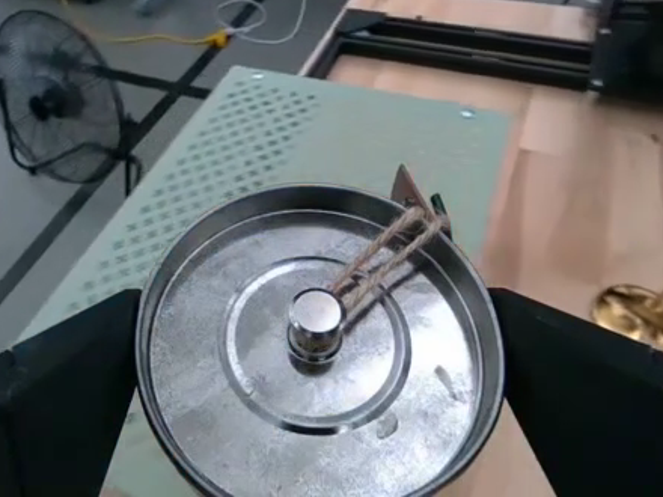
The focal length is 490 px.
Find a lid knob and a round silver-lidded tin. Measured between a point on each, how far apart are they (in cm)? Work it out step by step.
Lid knob: at (315, 333), depth ≈ 9.7 cm
Round silver-lidded tin: at (294, 411), depth ≈ 9.7 cm
Offset in the image plane ≈ 1.6 cm
Depth offset = 9.7 − 9.7 = 0.0 cm
Total distance = √(offset in the image plane² + depth offset²) = √(1.6² + 0.0²) = 1.6 cm
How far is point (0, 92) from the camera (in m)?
1.58
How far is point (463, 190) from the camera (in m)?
0.31
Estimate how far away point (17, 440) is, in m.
0.06
